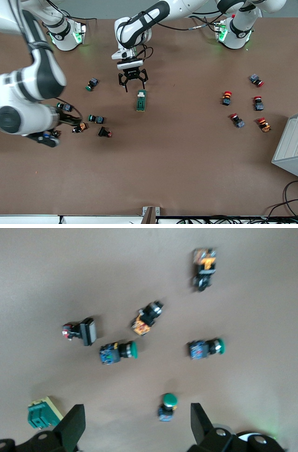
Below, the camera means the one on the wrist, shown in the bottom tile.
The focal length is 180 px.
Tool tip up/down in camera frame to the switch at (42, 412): down
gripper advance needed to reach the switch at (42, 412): 0.245 m
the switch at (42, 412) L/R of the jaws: left
